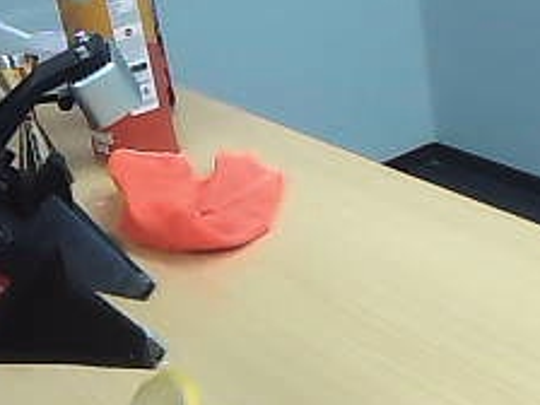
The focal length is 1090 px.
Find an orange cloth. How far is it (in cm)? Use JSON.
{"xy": [198, 196], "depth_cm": 93.1}
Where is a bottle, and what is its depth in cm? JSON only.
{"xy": [112, 3], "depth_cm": 100.8}
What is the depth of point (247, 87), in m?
2.500
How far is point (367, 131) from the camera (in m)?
2.783
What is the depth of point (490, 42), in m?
2.624
